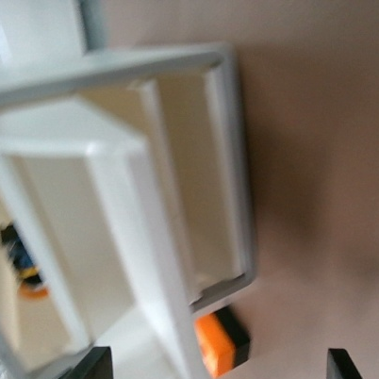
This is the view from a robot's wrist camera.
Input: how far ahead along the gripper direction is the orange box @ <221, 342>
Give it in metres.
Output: The orange box @ <221, 342> lies ahead of the gripper tips, along the gripper axis, by 0.392 metres.
